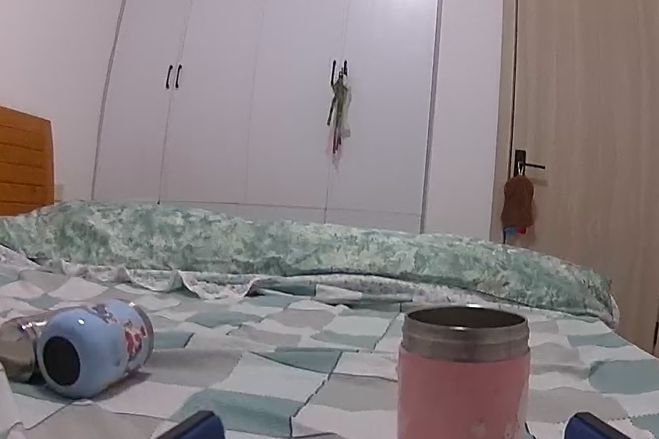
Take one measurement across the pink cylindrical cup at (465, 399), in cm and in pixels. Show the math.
True span ~ 7.5 cm
Opposite edges: (398, 398), (526, 401)
Span in the image = sqrt((526 - 398)**2 + (401 - 398)**2) = 128 px
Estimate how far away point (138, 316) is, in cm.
46.8
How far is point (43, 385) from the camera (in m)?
0.397
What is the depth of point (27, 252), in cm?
112.1
